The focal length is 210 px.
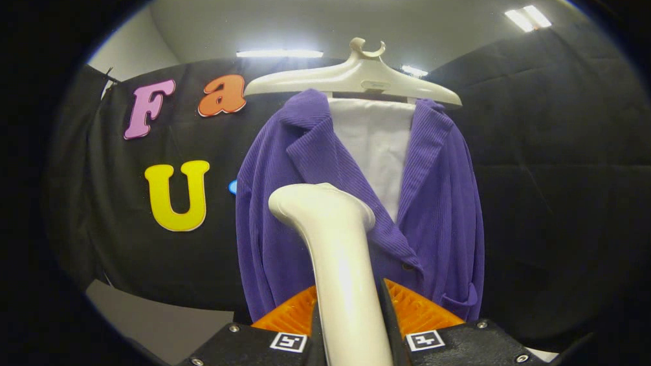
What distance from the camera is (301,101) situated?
0.26 m

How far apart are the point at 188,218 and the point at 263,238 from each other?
714 mm

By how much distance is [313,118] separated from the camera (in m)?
0.25

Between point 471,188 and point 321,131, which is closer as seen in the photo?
point 321,131

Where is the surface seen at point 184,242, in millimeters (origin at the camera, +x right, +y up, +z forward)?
(-607, -274, 718)

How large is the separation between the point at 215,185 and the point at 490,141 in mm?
1114

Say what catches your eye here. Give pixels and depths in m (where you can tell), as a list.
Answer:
- cream plastic hanger [356,79]
- grey ceiling [323,8]
- black cloth wall [550,175]
- steamer [336,273]: 0.110 m
- long light strip [280,53]
- purple coat [439,208]: 0.273 m

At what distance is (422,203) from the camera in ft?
0.88

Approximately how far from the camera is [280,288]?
0.779 ft

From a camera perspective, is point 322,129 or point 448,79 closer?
point 322,129

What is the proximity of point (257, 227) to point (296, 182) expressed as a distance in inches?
3.16

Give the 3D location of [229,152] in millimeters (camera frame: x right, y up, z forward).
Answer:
(-403, 144, 814)

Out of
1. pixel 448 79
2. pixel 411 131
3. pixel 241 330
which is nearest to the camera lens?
pixel 241 330

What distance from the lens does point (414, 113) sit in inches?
11.38

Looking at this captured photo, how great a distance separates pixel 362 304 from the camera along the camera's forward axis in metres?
0.09

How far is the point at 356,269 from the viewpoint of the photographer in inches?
4.40

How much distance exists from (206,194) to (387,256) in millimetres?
778

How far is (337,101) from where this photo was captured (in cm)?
28.1
